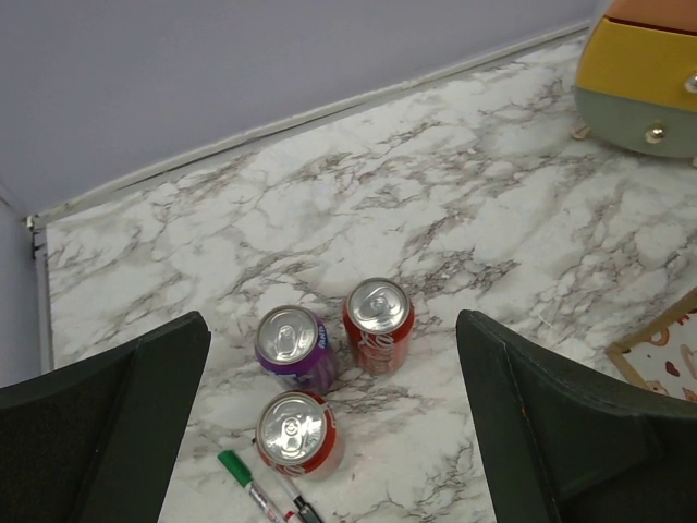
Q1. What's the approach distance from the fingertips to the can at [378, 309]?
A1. That'd be 12.6 cm.

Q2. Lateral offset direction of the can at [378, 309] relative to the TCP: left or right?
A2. Right, I think.

